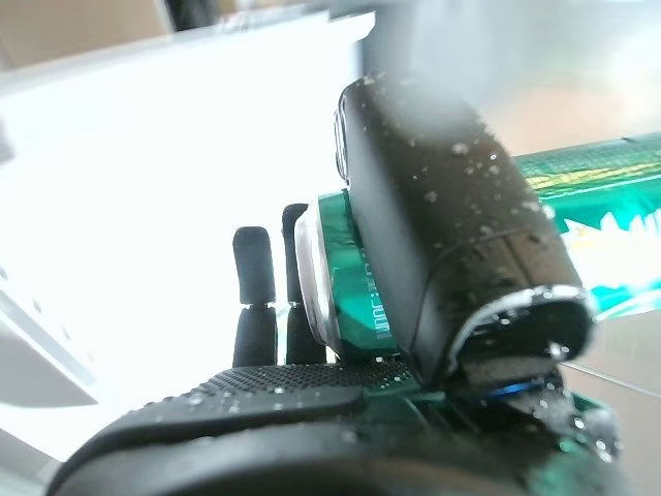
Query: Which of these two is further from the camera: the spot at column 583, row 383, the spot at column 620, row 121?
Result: The spot at column 583, row 383 lies farther out.
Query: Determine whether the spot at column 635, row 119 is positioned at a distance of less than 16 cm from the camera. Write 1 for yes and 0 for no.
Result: 0
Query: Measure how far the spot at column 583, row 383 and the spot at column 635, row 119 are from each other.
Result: Approximately 35.0 cm.
